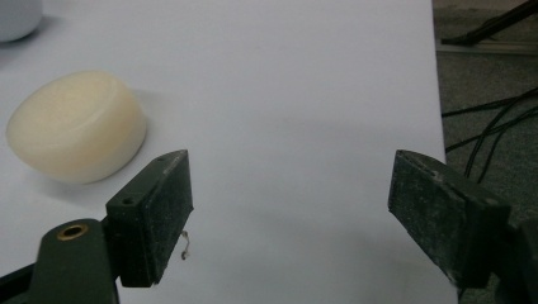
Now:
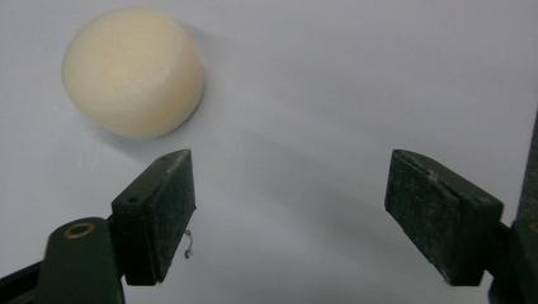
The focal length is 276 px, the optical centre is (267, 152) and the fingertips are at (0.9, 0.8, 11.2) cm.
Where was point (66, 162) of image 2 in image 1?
[5, 220]
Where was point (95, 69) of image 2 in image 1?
[37, 118]
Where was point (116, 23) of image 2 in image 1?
[62, 83]
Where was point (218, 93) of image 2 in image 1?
[161, 135]
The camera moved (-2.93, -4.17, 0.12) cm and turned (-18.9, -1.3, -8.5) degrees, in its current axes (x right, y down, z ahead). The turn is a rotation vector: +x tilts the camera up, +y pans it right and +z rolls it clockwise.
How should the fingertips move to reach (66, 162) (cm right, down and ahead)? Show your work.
Match in image 1: (5, 220)
Lens distortion: small
Corrected for the turn = (5, 220) rotated by (18.9, 1.3, 8.5) degrees = (17, 89)
Disparity in y = 89 − 162 = -73 px
Pixels from centre = 89 − 152 = -63 px
Depth = (focal length × move down − pixels from centre × move ahead) ÷ disparity = (276 × (-4.17) − (-63) × 0.12) ÷ (-73) = (-1150.92 − (-7.56)) ÷ (-73) = -1143.36 ÷ (-73) = 15.7 cm
Right of the camera = (x − centre x) × depth ÷ focal length = (66 − 267) × 15.7 ÷ 276 = -11.4 cm
Down from the camera = (y − centre y) × depth ÷ focal length = (162 − 152) × 15.7 ÷ 276 = 0.6 cm
Offset = (right, down, depth) − fingertips = (-11.4, 0.6, 15.7) − (0.9, 0.8, 11.2) = (-12.3, -0.2, 4.5) cm
Between the fingers? no
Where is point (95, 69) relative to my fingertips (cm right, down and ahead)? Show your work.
Match in image 1: (37, 118)
Lens distortion: small
Corrected for the turn = (37, 118) rotated by (18.9, 1.3, 8.5) degrees = (35, -19)
Disparity in y = -19 − 69 = -88 px
Pixels from centre = -19 − 152 = -171 px
Depth = (focal length × move down − pixels from centre × move ahead) ÷ disparity = (276 × (-4.17) − (-171) × 0.12) ÷ (-88) = (-1150.92 − (-20.52)) ÷ (-88) = -1130.4 ÷ (-88) = 12.8 cm
Right of the camera = (x − centre x) × depth ÷ focal length = (95 − 267) × 12.8 ÷ 276 = -8.0 cm
Down from the camera = (y − centre y) × depth ÷ focal length = (69 − 152) × 12.8 ÷ 276 = -3.8 cm
Offset = (right, down, depth) − fingertips = (-8.0, -3.8, 12.8) − (0.9, 0.8, 11.2) = (-8.9, -4.6, 1.6) cm
Between the fingers? no
